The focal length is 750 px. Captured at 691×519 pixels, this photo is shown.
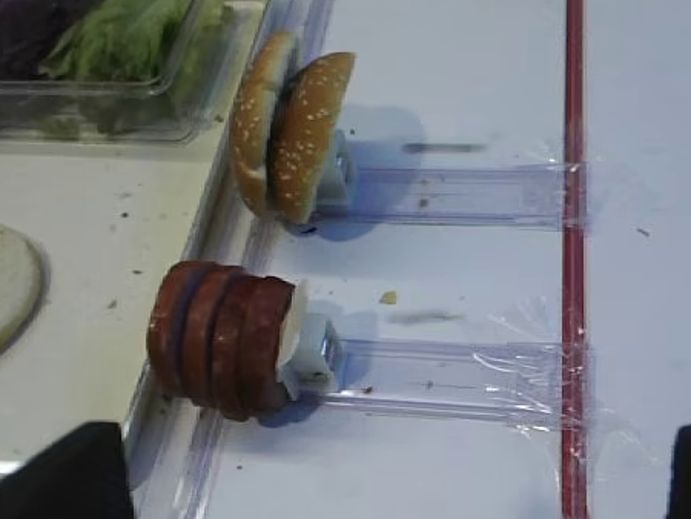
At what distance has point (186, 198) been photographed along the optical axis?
17.22 inches

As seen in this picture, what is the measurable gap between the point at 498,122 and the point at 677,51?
11.6 cm

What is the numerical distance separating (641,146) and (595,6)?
0.391 ft

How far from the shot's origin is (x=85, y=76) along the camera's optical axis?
17.80 inches

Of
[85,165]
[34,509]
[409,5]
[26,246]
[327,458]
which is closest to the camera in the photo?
[34,509]

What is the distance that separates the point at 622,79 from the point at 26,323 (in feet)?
1.170

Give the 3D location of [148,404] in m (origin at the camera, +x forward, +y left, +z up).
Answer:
(0.357, 0.091, -0.068)

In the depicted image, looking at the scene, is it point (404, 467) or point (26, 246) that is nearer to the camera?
point (404, 467)

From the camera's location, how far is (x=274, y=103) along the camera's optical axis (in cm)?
34.4

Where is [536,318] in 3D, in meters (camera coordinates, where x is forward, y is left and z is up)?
(0.355, -0.092, -0.028)

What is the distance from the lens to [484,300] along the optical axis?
36.6cm

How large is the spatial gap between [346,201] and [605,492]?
0.196m

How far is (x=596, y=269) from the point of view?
1.194 feet

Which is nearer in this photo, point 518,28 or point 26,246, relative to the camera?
point 26,246

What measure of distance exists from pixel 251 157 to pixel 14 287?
0.506 ft

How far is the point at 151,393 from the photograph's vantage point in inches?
14.12

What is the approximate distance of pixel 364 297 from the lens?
1.250 ft

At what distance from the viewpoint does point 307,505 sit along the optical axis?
1.074 ft

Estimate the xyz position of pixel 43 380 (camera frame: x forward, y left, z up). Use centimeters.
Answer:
(38.8, 15.0, -6.0)

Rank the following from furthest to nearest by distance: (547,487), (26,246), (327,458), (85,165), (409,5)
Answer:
(409,5), (85,165), (26,246), (327,458), (547,487)

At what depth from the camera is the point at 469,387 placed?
34.2cm

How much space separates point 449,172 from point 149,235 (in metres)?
0.170

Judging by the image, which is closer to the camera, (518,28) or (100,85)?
(100,85)
